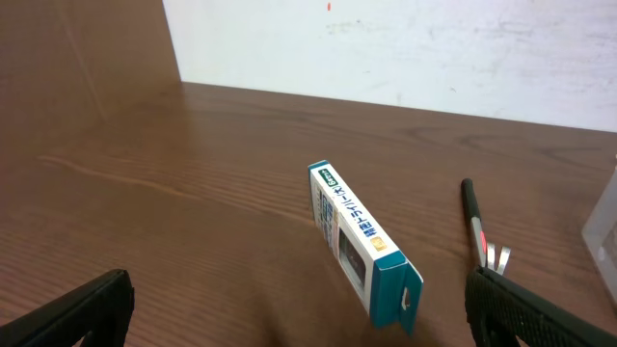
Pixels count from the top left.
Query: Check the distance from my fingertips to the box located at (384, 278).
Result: roughly 5.1 in
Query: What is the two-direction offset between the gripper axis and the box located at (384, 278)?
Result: right by 2.0 in, down by 3.2 in
